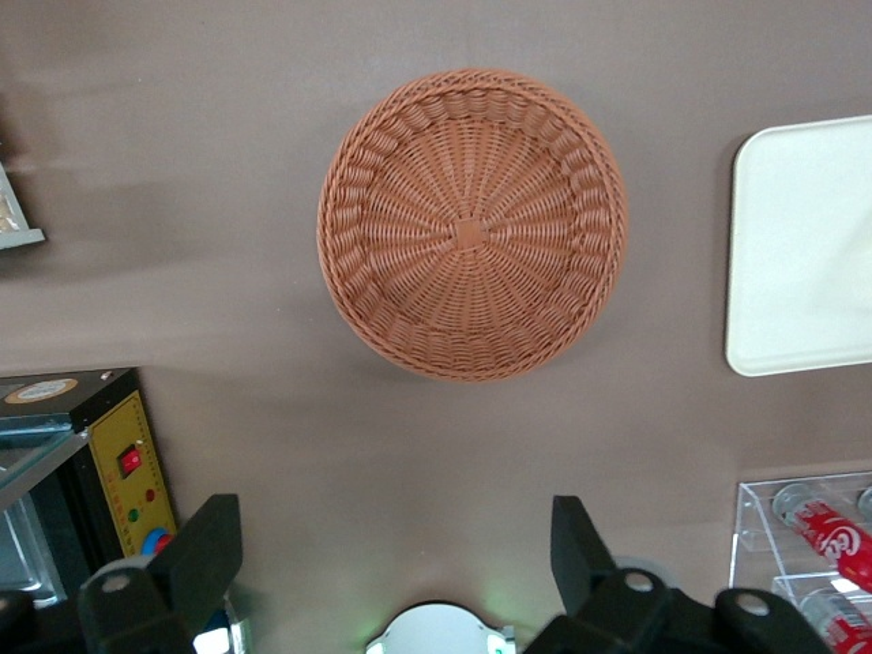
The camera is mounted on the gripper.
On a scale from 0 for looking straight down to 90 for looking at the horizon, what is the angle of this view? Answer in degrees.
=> 17
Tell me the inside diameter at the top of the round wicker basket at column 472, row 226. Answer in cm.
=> 27.3
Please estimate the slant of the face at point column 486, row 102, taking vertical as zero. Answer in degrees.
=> 27
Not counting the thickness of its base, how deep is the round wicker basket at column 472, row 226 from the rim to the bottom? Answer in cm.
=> 4.7
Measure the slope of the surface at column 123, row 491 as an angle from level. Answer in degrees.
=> 88
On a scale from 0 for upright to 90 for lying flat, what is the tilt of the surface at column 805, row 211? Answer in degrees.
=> 90
